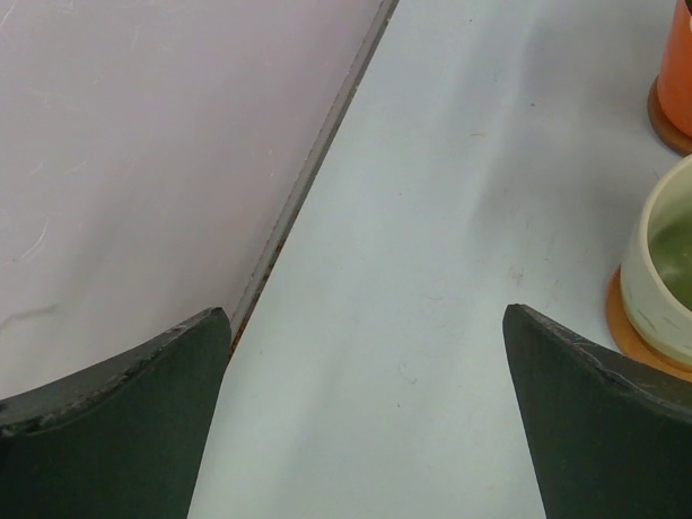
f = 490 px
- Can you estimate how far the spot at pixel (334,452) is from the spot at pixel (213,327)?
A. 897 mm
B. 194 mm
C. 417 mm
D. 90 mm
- B. 194 mm
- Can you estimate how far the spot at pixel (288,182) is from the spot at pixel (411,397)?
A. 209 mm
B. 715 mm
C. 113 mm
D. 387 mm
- A. 209 mm
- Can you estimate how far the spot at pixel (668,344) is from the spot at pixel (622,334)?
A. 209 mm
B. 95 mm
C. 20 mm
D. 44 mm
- D. 44 mm
